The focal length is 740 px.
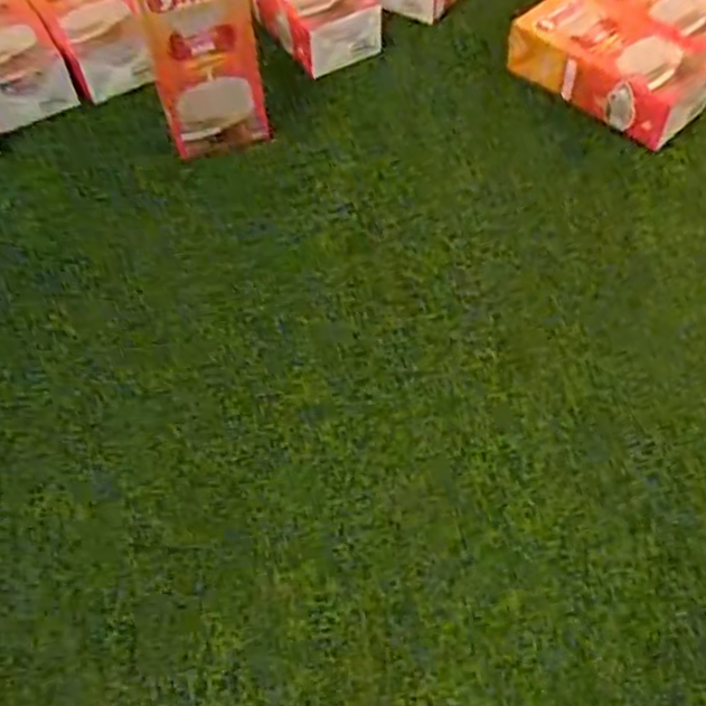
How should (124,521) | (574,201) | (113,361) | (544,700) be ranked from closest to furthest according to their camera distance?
(544,700)
(124,521)
(113,361)
(574,201)

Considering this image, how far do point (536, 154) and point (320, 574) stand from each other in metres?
0.476

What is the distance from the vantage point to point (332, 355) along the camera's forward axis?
2.046ft

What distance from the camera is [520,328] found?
0.642 metres

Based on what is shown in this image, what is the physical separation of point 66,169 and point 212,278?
21.8 cm

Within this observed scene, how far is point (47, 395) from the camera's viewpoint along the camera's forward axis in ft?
1.950

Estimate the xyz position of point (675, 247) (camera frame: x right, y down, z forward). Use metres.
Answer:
(0.301, -0.098, 0.693)

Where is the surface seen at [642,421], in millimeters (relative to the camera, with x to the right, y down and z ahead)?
(232, 55, 587)

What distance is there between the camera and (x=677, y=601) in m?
0.510

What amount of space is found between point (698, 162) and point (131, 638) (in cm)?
67.4

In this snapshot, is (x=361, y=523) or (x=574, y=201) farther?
(x=574, y=201)

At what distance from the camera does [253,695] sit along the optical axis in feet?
1.555

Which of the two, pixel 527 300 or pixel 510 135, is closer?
pixel 527 300

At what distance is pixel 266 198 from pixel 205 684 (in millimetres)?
439

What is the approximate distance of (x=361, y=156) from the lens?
742 mm

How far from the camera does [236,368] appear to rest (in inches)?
24.18

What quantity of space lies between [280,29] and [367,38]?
0.100 m

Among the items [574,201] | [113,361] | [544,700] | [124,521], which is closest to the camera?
[544,700]

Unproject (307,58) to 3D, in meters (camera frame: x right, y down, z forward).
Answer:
(-0.049, -0.311, 0.797)

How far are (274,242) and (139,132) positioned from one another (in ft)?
0.684

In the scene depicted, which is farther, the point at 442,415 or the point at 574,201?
the point at 574,201

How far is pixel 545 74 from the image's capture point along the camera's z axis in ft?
2.562

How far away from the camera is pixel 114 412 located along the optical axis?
23.27 inches
